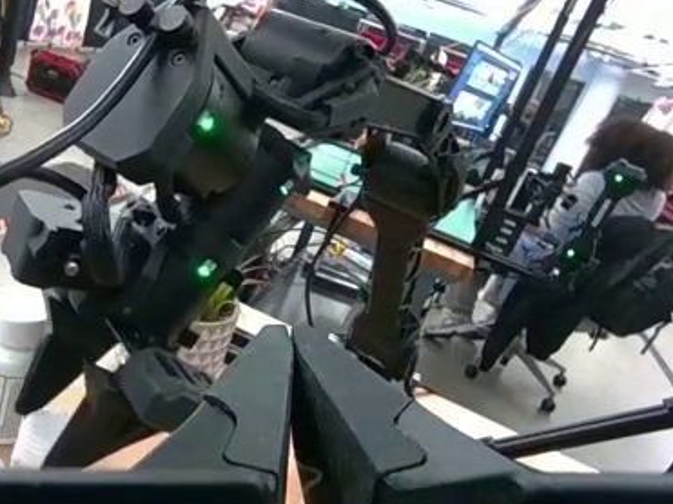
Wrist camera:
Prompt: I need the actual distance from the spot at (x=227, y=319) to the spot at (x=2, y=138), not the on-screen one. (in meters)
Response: 3.75 m

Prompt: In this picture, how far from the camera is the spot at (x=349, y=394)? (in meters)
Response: 0.08 m

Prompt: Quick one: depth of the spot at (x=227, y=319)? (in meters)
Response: 0.66 m

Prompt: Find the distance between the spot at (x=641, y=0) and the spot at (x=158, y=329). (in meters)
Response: 5.52 m

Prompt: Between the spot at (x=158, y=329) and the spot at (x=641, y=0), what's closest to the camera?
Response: The spot at (x=158, y=329)

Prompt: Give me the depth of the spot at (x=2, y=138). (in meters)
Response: 3.64 m

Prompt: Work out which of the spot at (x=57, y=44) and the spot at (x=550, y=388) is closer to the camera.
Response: The spot at (x=550, y=388)

